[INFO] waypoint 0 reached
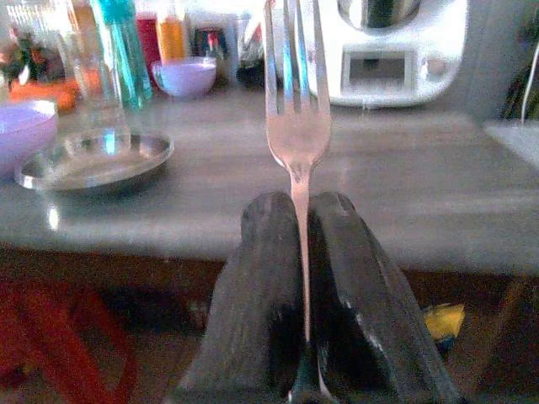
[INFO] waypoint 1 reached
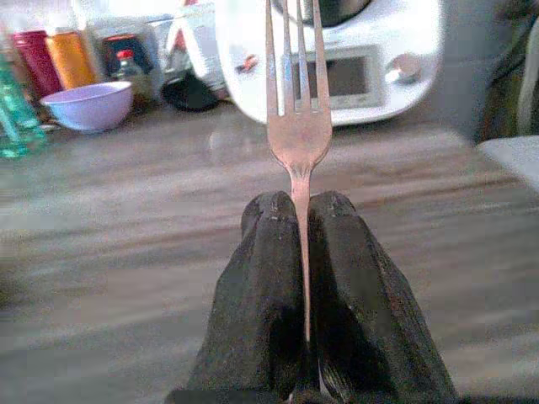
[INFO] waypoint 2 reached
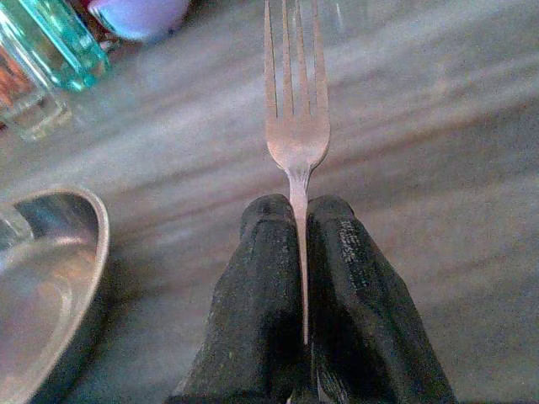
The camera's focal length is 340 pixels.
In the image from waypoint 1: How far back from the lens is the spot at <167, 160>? The depth is 426 mm.
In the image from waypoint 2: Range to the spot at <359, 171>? It's 153 mm away.
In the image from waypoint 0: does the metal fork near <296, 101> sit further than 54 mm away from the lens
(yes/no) Yes.
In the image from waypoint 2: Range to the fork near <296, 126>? I'd estimate 122 mm.
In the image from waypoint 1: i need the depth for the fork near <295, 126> It's about 120 mm away.
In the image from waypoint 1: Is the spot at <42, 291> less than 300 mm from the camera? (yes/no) Yes.
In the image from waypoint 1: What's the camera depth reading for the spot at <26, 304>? Maybe 224 mm.
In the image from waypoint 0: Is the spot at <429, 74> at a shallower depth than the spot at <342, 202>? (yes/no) No.
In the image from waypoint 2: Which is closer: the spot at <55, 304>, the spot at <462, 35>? It looks like the spot at <55, 304> is nearer.
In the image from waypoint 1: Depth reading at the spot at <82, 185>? Close to 388 mm.
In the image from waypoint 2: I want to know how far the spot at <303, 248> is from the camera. Roughly 88 mm from the viewpoint.
